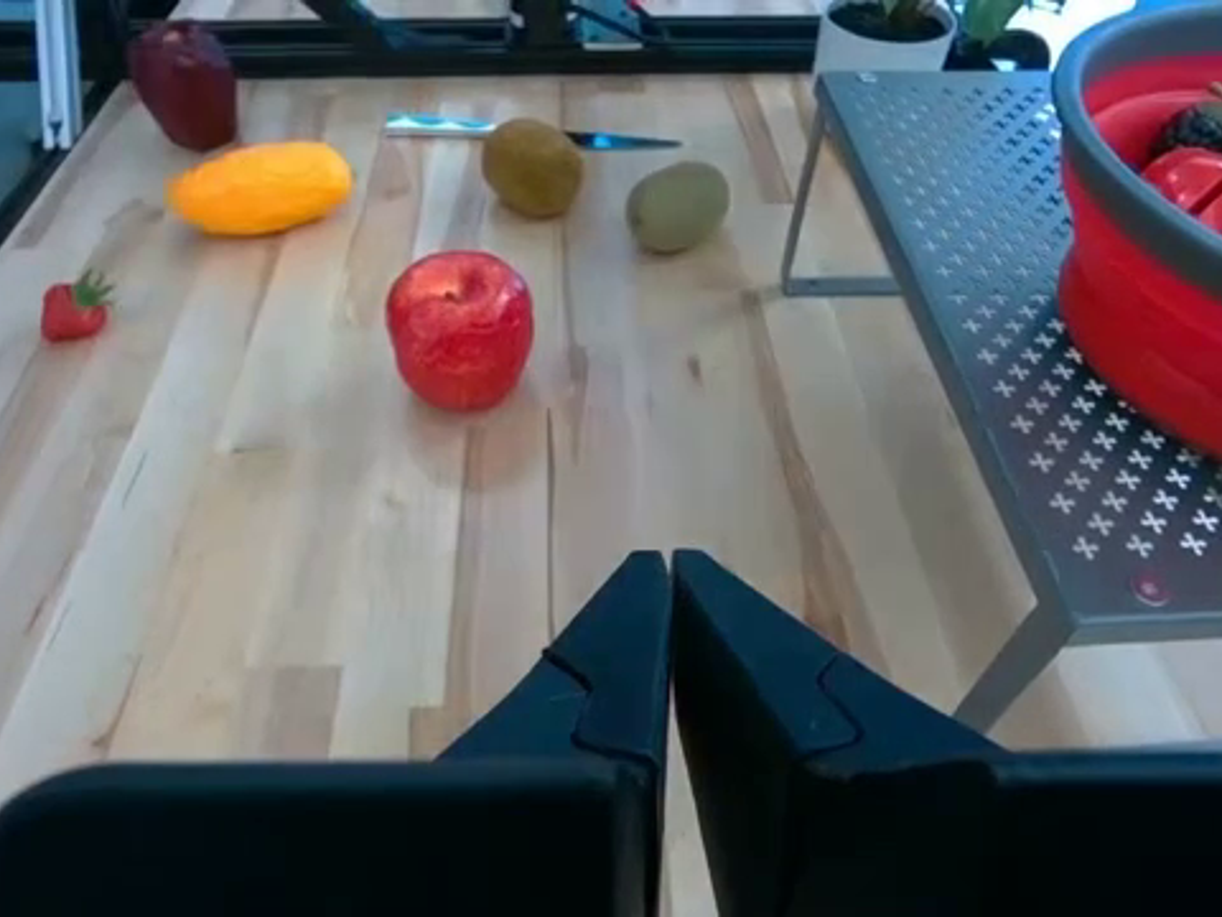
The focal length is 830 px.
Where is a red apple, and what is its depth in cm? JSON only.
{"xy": [462, 296], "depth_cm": 40.8}
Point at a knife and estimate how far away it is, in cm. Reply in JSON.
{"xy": [403, 126], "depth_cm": 64.4}
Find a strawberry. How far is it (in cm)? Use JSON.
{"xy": [77, 301], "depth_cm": 47.8}
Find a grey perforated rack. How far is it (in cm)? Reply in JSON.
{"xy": [1174, 551], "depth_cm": 23.1}
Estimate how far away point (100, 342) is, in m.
0.481
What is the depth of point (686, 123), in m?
0.656
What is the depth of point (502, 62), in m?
0.699
